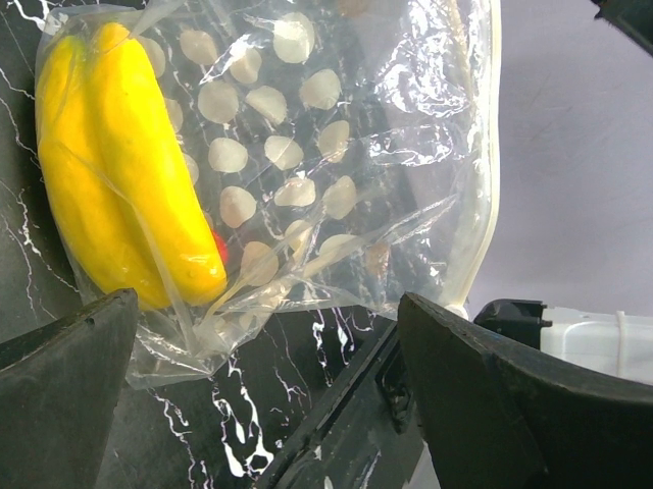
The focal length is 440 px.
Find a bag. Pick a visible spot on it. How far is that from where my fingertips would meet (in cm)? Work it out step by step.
Where the fingertips would meet: at (265, 301), depth ≈ 14.9 cm
Bag: at (288, 188), depth ≈ 21.7 cm
Forward = object depth − fingertip depth = 21.7 − 14.9 = 6.8 cm
Right of the fingertips ≈ 1.0 cm
Down from the fingertips ≈ -4.7 cm
Straight-line distance = √(forward² + right² + down²) = √(6.8² + 1.0² + (-4.7)²) = 8.3 cm
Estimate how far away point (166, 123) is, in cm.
20.7
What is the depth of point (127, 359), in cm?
14.1
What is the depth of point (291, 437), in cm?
33.6
